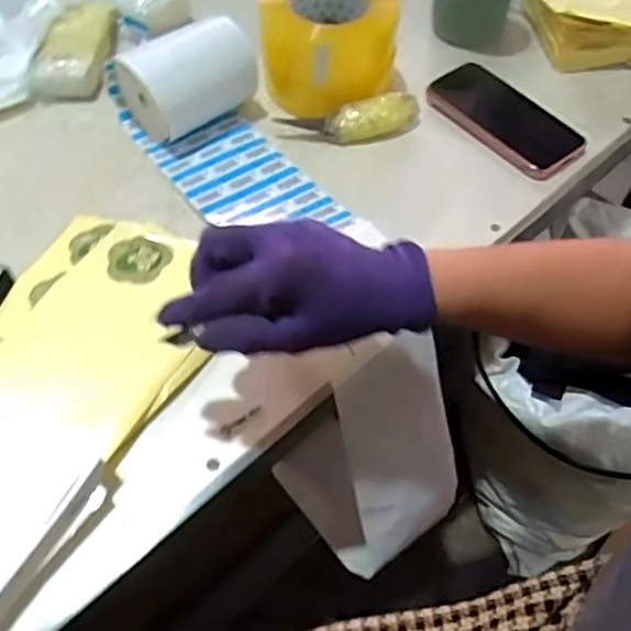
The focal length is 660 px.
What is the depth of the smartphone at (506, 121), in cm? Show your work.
Edges: (440, 76), (566, 165)
Actual span parallel to the image plane ≈ 16.0 cm
Apparent span = √((566 − 440)² + (165 − 76)²) = 154 px
Depth = focal length × actual span ÷ apparent span = 660 × 16.0 ÷ 154 = 68.6 cm
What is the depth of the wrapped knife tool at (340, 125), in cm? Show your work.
Edges: (283, 124), (413, 95)
Actual span parallel to the image plane ≈ 13.4 cm
Apparent span = √((413 − 283)² + (124 − 95)²) = 133 px
Depth = focal length × actual span ÷ apparent span = 660 × 13.4 ÷ 133 = 66.5 cm
